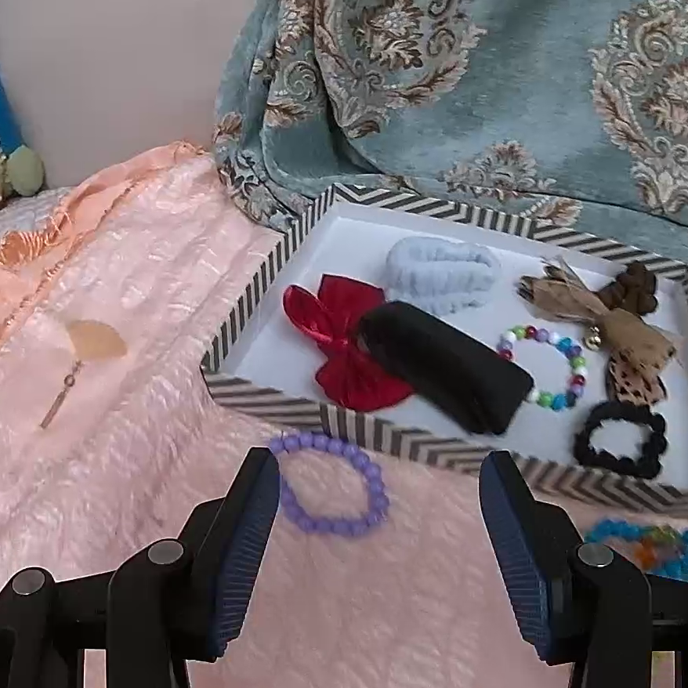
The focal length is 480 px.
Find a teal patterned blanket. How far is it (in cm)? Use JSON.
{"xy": [580, 32], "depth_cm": 36.5}
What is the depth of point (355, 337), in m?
0.299
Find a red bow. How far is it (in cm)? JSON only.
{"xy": [353, 338], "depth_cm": 30.1}
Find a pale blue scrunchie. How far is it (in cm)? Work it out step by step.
Pixel: (443, 271)
Opposite edges: (384, 266), (493, 286)
Size in the image = √((493 − 384)² + (286 − 266)²) = 111 px
Real size ≈ 8.0 cm
Distance = focal length × real size ÷ size in the image = 480 × 8.0 ÷ 111 = 34.6 cm
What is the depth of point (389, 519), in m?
0.244
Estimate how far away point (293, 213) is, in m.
0.439
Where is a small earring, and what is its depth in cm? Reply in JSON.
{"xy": [59, 396], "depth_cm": 29.2}
